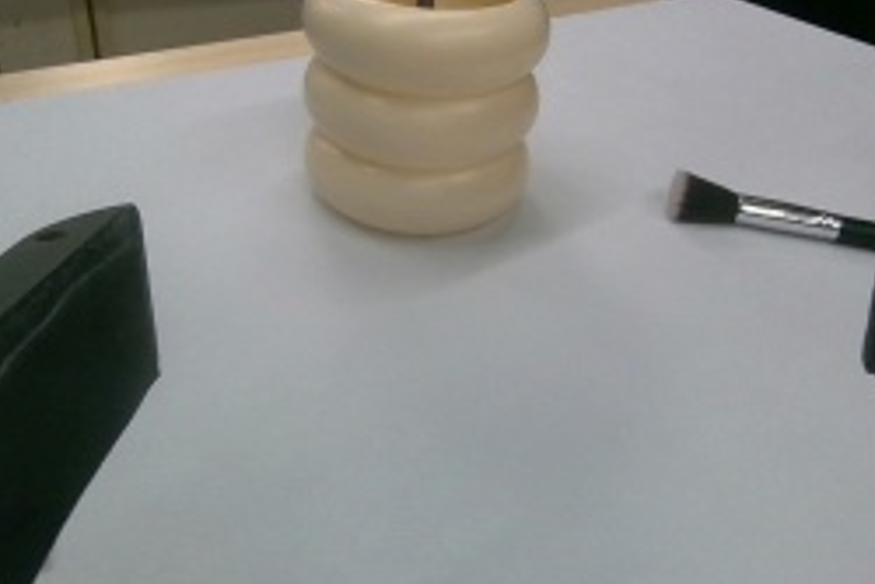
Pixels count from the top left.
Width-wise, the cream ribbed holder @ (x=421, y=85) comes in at 9.5 cm.
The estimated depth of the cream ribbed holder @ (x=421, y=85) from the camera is 28.5 cm.
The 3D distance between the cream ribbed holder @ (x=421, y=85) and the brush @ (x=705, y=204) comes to 15.1 cm.
